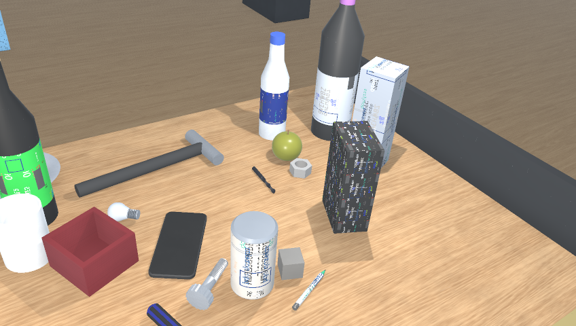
Query: quick q: the box at (352, 176) farther from cam than the point at (408, 132)? Reply YES or NO.
Result: NO
Query: quick q: the phone at (178, 246) under 14 inches from the cam? Reply YES or NO.
Result: NO
Query: depth of the bulb at (122, 212)
(Unit: inches)
Result: 33.0 inches
Query: the depth at the point at (500, 158) in inches?
Result: 37.4 inches
Query: Let me know the depth of the point at (92, 252). (Unit: inches)
Result: 31.1 inches
Query: Camera-to-point at (480, 100) range in inches?
Result: 107.8 inches
Query: How far off is the point at (103, 252) from whoever took this picture in inches?
Result: 28.1 inches
Query: depth of the point at (191, 272)
(Unit: inches)
Result: 30.1 inches
